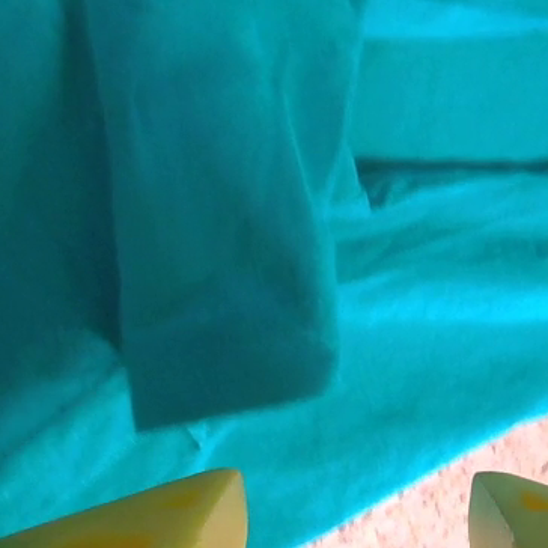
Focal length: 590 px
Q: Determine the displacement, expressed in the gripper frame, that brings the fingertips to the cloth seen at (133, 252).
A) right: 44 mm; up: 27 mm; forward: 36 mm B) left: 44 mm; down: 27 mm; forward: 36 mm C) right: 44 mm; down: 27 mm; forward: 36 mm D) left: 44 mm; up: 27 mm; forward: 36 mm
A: D
